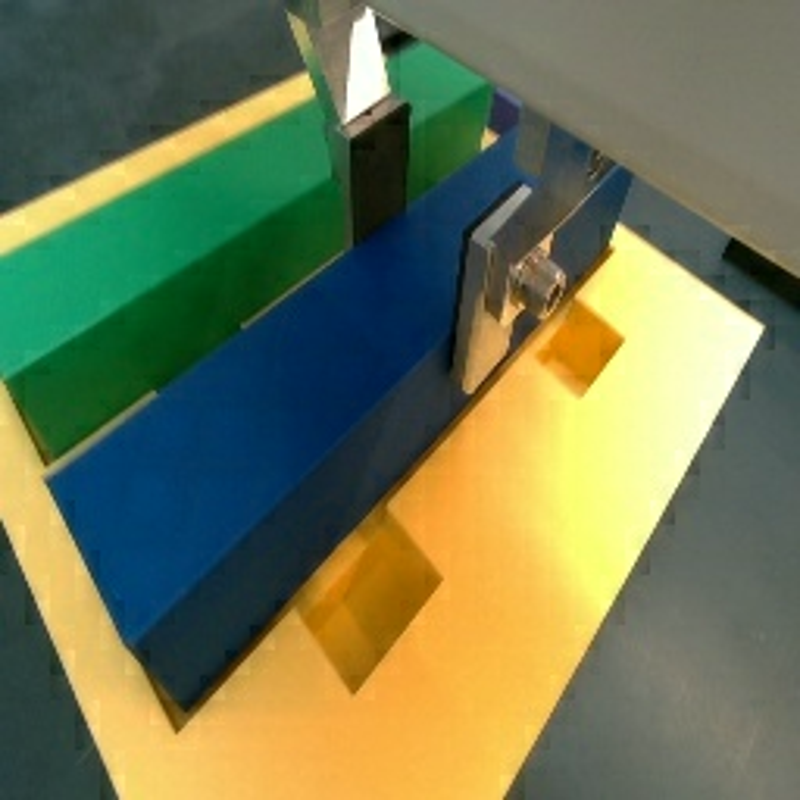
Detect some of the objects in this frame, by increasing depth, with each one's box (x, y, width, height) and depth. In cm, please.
1. yellow wooden board: [0, 228, 762, 572]; 12.1 cm
2. green rectangular block: [0, 44, 491, 415]; 13.3 cm

